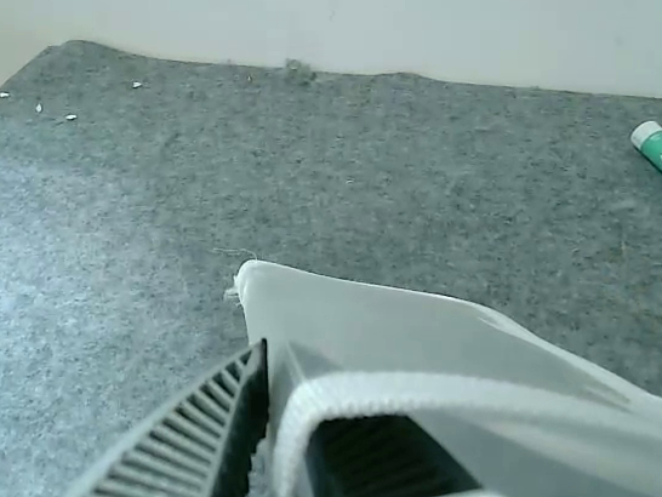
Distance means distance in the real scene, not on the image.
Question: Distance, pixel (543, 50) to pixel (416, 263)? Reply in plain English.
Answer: About 22cm apart.

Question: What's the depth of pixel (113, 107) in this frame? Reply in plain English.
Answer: It's roughly 47cm from the lens.

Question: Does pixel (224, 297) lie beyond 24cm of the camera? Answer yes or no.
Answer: yes

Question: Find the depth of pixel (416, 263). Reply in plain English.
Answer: 36cm or so.

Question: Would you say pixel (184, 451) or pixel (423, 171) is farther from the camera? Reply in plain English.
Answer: Pixel (423, 171) sits farther back.

